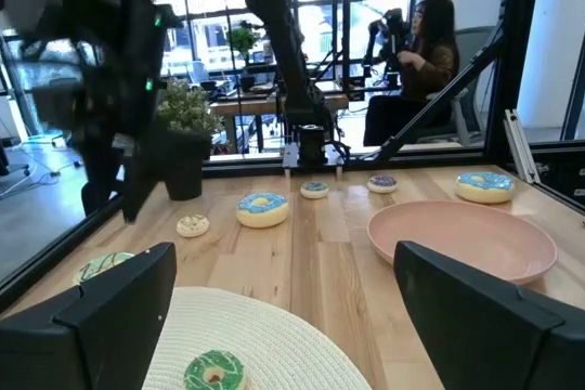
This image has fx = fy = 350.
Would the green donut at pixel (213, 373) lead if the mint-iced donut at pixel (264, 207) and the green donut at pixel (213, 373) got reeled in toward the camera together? Yes
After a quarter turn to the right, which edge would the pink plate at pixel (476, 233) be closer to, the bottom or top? Bottom
